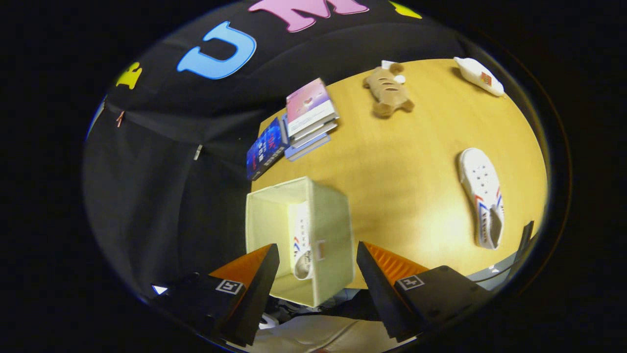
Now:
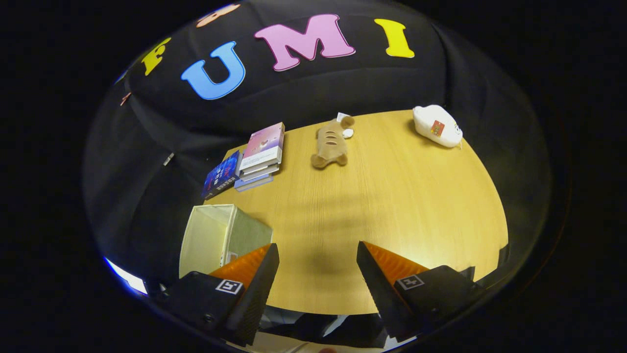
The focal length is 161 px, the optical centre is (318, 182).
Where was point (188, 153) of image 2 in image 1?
[216, 139]
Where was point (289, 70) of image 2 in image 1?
[306, 29]
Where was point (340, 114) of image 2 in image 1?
[384, 62]
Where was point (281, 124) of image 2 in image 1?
[319, 80]
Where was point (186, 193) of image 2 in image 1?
[230, 181]
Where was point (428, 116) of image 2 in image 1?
[472, 67]
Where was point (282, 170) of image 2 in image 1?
[340, 126]
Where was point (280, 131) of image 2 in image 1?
[323, 86]
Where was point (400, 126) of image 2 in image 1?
[447, 73]
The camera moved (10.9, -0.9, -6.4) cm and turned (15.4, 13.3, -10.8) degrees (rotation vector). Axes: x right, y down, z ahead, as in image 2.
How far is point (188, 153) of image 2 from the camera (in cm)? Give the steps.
Match in image 1: (216, 139)
Lens distortion: too large to triangulate
Estimated depth ≈ 85.1 cm
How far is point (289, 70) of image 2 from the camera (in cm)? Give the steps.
Match in image 1: (306, 29)
Lens distortion: too large to triangulate
Estimated depth ≈ 50.2 cm
